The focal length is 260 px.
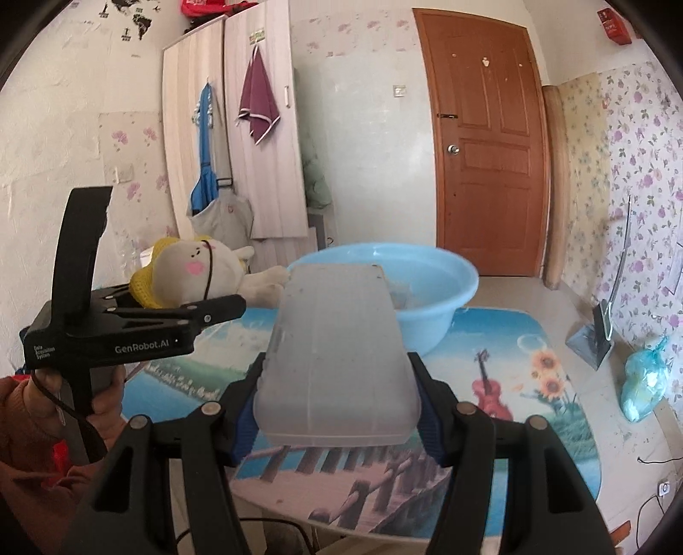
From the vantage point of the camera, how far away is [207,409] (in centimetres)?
7.0

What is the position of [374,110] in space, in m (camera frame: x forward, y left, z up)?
(1.339, -0.222, 1.098)

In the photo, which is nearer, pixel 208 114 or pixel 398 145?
pixel 208 114

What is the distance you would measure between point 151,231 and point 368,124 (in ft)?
4.451

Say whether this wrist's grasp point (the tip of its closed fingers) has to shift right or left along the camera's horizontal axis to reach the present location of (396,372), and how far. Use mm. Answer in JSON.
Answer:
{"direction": "right", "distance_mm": 22}

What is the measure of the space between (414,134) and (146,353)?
1694 mm

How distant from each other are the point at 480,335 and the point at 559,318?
1.333m

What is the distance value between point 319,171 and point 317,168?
0.022m

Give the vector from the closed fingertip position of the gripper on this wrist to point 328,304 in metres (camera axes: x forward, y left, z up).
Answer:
(0.003, 0.006, 0.028)

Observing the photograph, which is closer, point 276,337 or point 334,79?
point 276,337

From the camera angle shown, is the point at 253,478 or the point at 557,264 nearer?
the point at 253,478

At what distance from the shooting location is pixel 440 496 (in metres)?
0.139

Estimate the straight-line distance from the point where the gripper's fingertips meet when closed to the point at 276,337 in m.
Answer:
0.037

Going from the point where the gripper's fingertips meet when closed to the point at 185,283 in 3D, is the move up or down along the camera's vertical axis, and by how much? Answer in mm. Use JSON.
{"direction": "up", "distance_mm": 40}

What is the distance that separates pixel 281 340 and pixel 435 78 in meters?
1.802

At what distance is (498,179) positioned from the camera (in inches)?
53.80

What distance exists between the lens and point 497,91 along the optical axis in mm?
1088

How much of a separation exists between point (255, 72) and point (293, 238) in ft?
2.501

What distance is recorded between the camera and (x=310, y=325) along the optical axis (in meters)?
0.118

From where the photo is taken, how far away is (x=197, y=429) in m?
0.061

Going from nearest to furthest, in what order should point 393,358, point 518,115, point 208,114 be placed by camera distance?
point 393,358 < point 208,114 < point 518,115

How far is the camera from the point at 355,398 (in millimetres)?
87

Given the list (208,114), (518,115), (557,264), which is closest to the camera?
(208,114)

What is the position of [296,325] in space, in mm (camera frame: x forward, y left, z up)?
(117, 19, -17)

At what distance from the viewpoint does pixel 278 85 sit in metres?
0.762

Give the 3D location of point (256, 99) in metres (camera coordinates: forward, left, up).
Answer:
(0.766, 0.308, 0.713)

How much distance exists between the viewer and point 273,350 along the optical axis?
10.4cm
